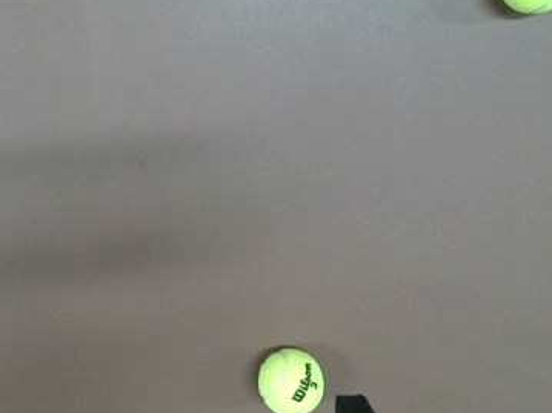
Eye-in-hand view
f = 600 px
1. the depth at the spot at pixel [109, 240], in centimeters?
Roughly 60.7 centimeters.
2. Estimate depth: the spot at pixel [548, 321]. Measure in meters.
Roughly 0.674 meters.
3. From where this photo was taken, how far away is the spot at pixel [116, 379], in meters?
Roughly 0.650 meters.
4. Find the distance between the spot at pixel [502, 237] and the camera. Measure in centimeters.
Roughly 64.4 centimeters.
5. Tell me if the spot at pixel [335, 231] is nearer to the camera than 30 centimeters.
No.
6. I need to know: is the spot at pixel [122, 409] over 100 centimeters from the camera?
No.
